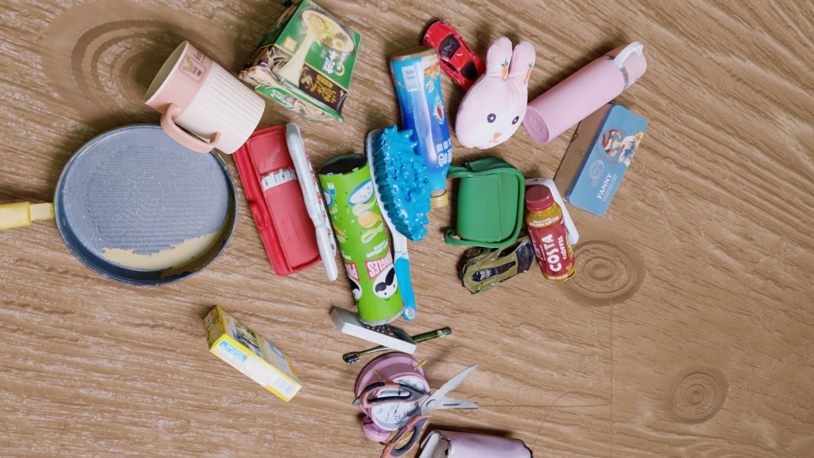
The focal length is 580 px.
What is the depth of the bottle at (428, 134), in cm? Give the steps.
Edges: (412, 48), (438, 208)
Real span across the view ≈ 22.2 cm
Span in pixels = √((438 - 412)² + (208 - 48)²) = 162 px
Depth = focal length · real span / span in pixels = 580 · 22.2 / 162 = 79.5 cm
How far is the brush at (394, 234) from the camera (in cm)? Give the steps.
Edges: (371, 131), (414, 317)
Real span across the view ≈ 27.1 cm
Span in pixels = √((414 - 371)² + (317 - 131)²) = 191 px
Depth = focal length · real span / span in pixels = 580 · 27.1 / 191 = 82.3 cm
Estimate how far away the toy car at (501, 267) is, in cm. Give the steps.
Edges: (460, 274), (534, 254)
Real span across the view ≈ 12.5 cm
Span in pixels = √((534 - 460)² + (274 - 254)²) = 77 px
Depth = focal length · real span / span in pixels = 580 · 12.5 / 77 = 94.2 cm
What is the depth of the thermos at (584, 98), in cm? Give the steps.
Edges: (526, 131), (642, 53)
Real span across the view ≈ 20.9 cm
Span in pixels = √((642 - 526)² + (131 - 53)²) = 140 px
Depth = focal length · real span / span in pixels = 580 · 20.9 / 140 = 86.6 cm
